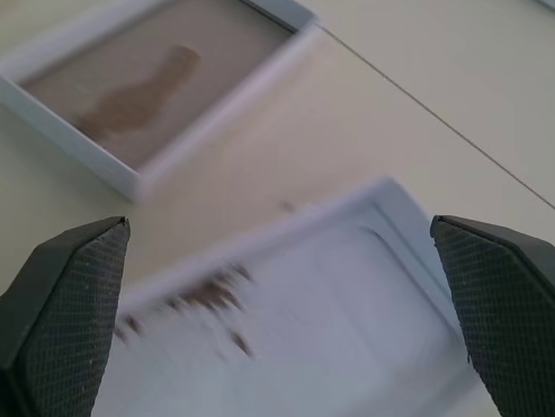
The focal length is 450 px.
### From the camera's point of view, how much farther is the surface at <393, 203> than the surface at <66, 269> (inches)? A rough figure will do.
6

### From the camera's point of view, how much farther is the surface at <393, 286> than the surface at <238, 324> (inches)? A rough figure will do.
1

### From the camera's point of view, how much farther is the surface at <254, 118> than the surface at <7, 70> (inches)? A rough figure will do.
2

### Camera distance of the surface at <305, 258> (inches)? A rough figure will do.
9

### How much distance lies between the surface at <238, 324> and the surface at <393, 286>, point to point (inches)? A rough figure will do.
3

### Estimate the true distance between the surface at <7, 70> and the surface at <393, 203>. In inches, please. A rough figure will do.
8

